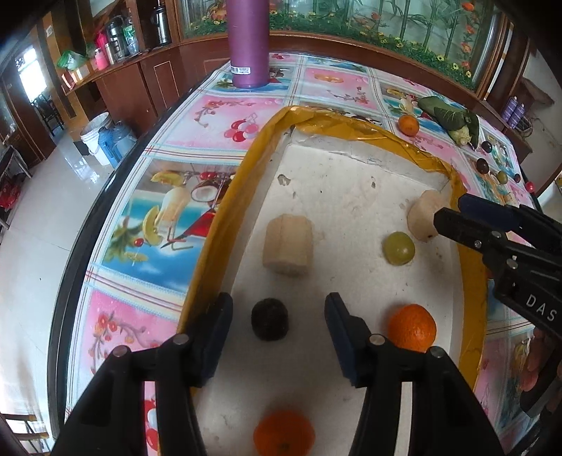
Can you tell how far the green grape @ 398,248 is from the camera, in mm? 138
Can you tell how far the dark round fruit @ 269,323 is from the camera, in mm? 112
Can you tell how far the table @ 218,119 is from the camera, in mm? 234
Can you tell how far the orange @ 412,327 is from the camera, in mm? 103
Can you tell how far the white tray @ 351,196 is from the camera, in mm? 177
